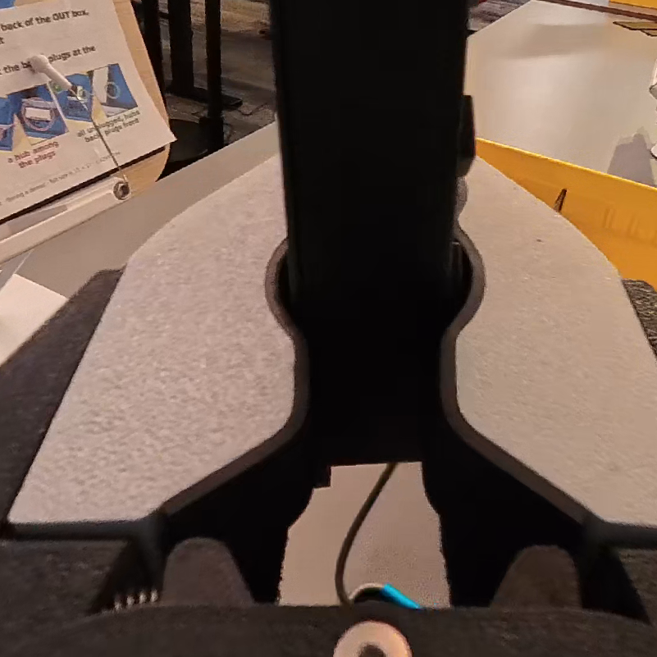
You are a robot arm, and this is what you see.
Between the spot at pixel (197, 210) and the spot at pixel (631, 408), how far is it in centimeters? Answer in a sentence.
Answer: Measured in 3D, the distance from the spot at pixel (631, 408) to the spot at pixel (197, 210) is 6.9 cm.
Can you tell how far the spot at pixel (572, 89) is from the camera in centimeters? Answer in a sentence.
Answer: The photo places the spot at pixel (572, 89) at a depth of 116.1 cm.
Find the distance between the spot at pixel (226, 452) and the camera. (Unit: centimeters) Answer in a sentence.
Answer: Seen from the camera, the spot at pixel (226, 452) lies at a depth of 7.3 cm.
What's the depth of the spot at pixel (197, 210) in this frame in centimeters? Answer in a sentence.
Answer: As far as I can tell, the spot at pixel (197, 210) is 10.6 cm from the camera.
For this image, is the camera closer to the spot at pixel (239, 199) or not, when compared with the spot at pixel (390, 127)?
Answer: no
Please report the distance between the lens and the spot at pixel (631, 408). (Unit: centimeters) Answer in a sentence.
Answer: In this image, the depth of the spot at pixel (631, 408) is roughly 7.5 cm.
